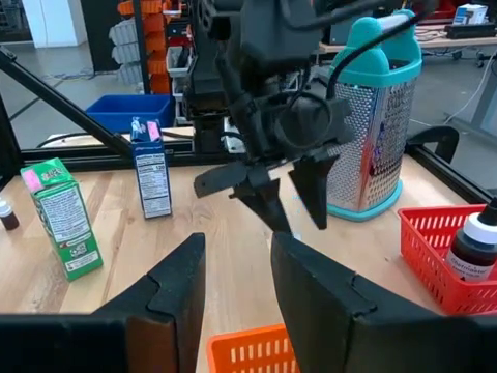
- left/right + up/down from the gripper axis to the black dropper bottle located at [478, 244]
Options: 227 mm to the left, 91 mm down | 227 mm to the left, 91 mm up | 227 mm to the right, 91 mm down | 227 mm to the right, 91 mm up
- 227 mm to the right, 91 mm down
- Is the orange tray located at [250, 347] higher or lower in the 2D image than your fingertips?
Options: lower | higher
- lower
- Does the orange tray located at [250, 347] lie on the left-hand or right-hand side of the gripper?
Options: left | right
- right
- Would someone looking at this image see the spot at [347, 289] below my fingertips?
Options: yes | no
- yes
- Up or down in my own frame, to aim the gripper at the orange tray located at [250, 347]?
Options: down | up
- down
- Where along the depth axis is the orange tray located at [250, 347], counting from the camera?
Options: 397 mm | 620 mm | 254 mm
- 254 mm
